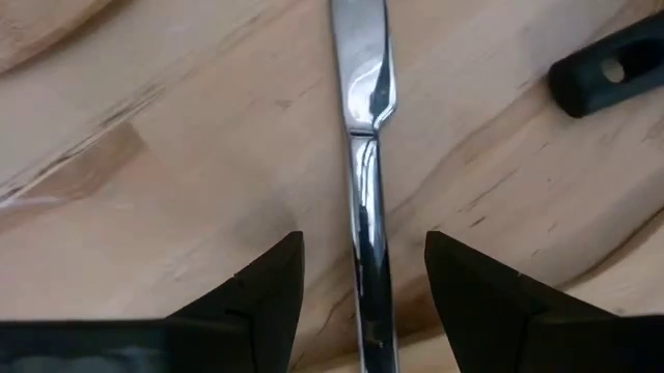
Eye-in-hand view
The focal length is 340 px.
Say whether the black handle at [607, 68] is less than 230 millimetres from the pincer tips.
Yes

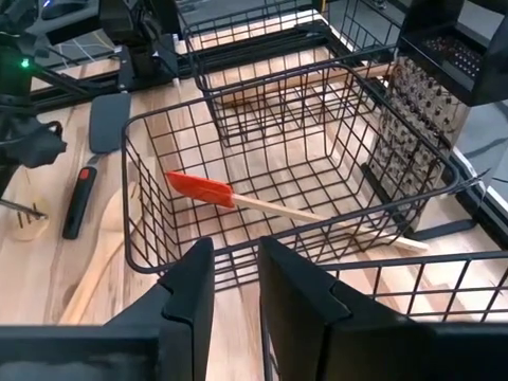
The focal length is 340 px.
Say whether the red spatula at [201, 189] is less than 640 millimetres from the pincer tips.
Yes

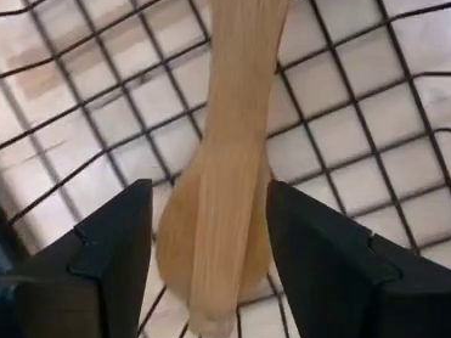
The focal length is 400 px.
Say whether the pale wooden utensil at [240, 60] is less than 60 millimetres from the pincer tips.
Yes

